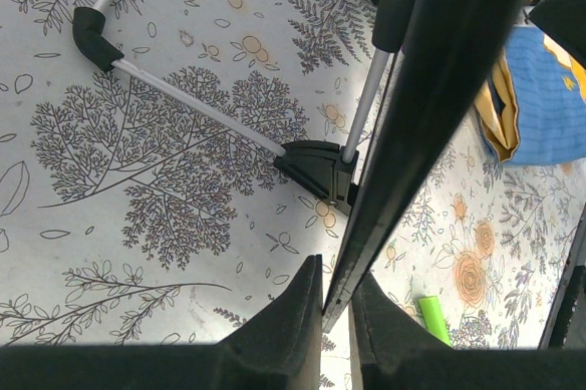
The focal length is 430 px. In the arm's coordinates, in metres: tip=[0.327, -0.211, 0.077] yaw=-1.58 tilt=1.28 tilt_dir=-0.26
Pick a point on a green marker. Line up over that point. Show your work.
Green marker: at (430, 307)
Where the gripper would land: (240, 286)
Error right in the picture ≈ 0.132 m
Error up in the picture ≈ -0.002 m
Picture right, in the arm's axes = (cos(yaw), sin(yaw)) = (cos(-1.58), sin(-1.58)) = (-0.009, -1.000)
Picture up, in the arm's axes = (-sin(yaw), cos(yaw)) = (1.000, -0.009)
Move = error right * picture right + error up * picture up = 0.132 * (-0.009, -1.000) + (-0.002) * (1.000, -0.009) = (-0.003, -0.132) m
Goal = tip + move = (0.327, -0.211) + (-0.003, -0.132) = (0.324, -0.343) m
Distance to move = sqrt((-0.003)^2 + (-0.132)^2) = 0.132 m
Lined up before the move (within 0.02 m)? 0.132 >= 0.02, so no
